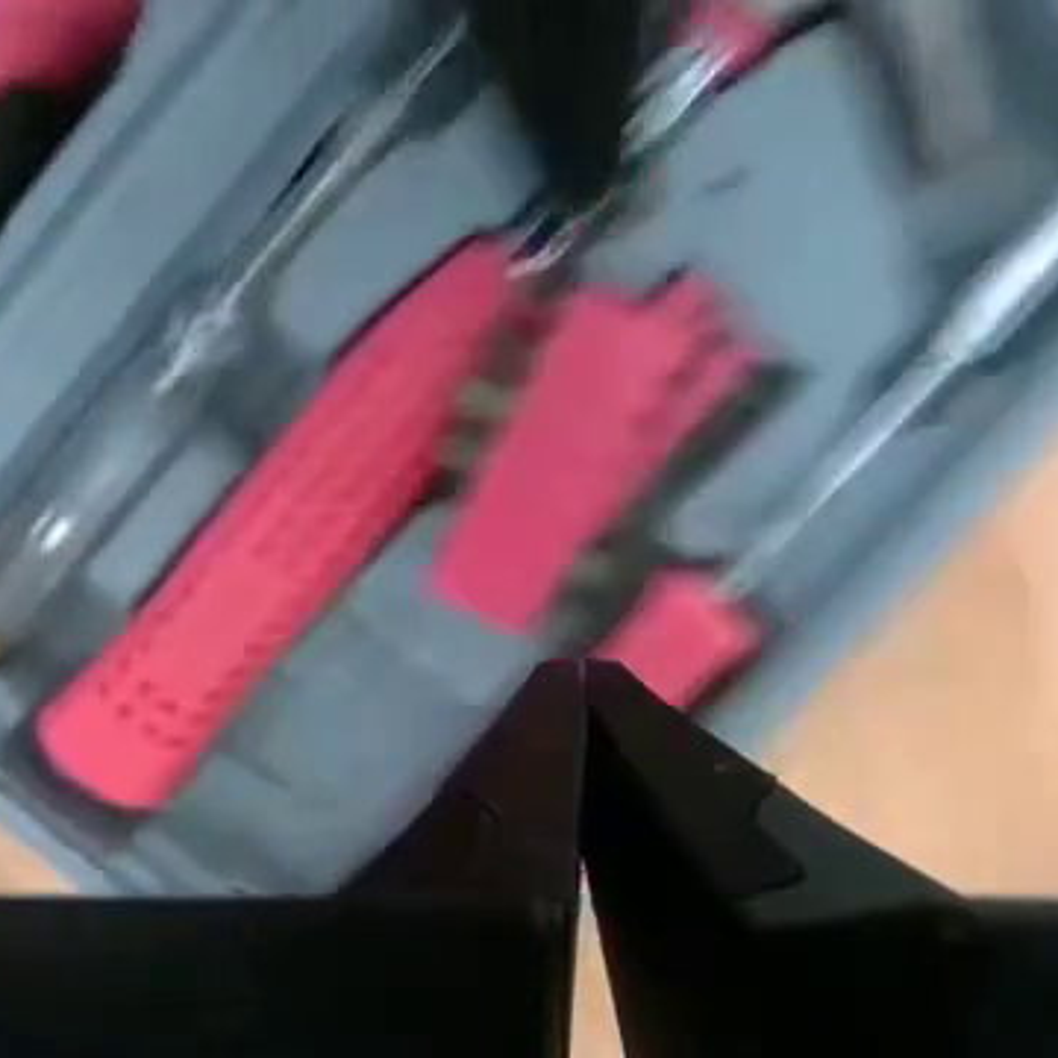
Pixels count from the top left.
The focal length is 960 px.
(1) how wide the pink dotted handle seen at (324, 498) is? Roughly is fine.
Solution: About 22 mm.
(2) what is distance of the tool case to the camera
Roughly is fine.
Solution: About 145 mm.
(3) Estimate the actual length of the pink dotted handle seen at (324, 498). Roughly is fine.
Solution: About 104 mm.
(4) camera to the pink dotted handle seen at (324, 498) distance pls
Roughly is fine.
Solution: About 149 mm.
